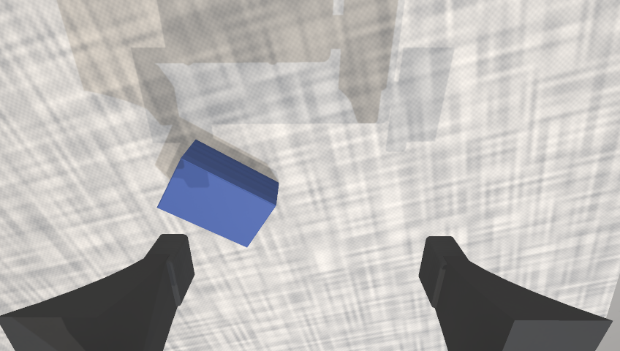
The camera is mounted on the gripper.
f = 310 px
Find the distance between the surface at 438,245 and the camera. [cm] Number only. 10.5
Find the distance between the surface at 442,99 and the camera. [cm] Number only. 15.6
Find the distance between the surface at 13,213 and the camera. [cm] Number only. 18.2
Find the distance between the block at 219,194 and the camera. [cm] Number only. 15.1
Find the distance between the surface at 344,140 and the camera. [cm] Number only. 16.5
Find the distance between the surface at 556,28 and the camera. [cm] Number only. 14.3
